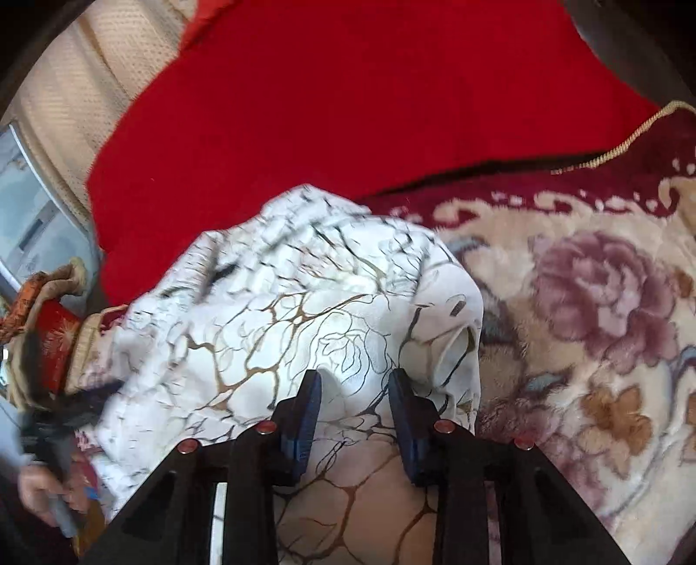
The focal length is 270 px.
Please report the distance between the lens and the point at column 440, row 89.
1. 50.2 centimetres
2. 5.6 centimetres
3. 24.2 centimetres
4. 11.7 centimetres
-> 3
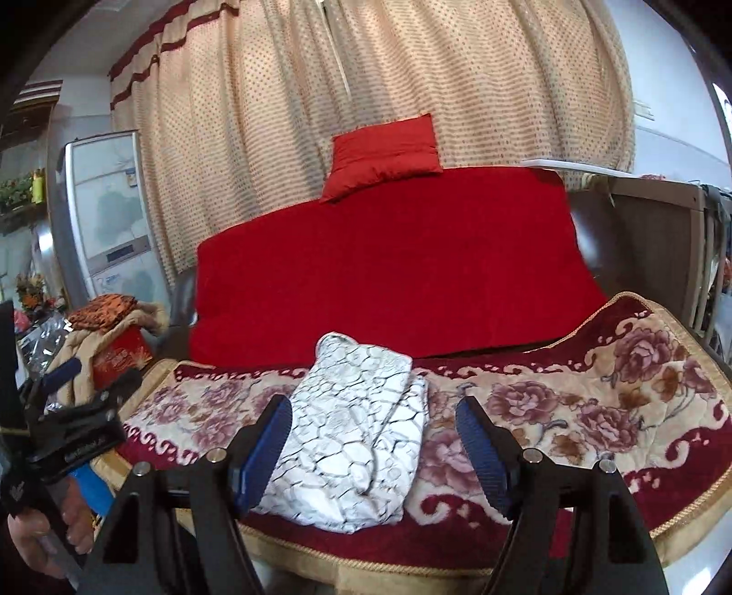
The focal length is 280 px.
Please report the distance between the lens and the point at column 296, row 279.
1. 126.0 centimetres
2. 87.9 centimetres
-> 2
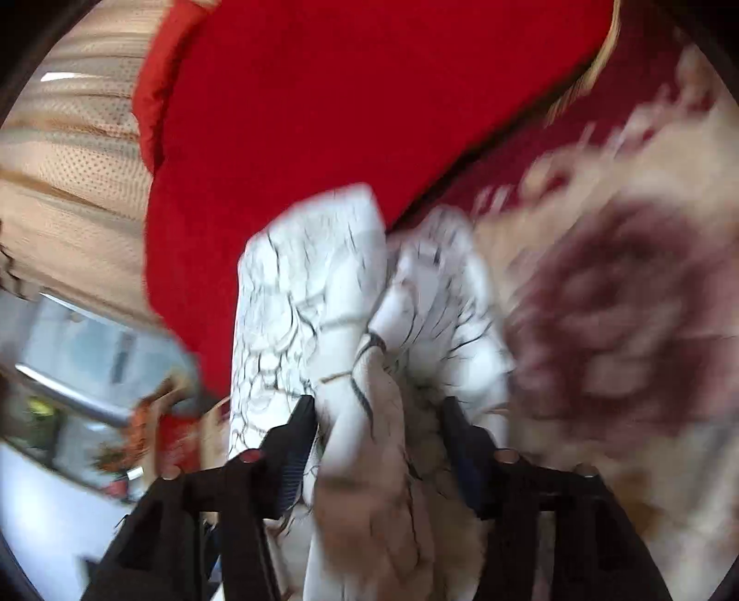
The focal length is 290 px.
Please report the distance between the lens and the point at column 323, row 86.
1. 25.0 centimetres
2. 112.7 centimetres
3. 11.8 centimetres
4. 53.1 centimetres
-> 1
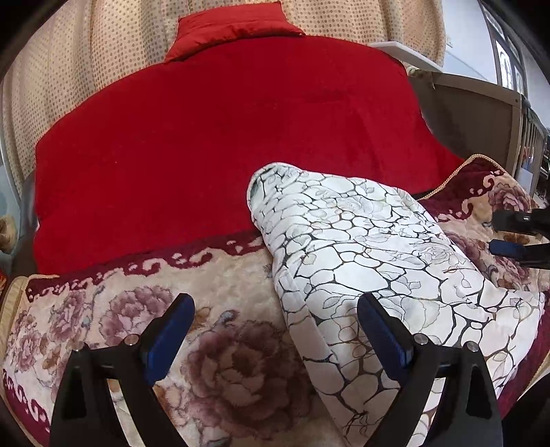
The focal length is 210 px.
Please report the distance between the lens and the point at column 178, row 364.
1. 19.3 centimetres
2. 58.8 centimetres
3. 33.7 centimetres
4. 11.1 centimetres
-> 1
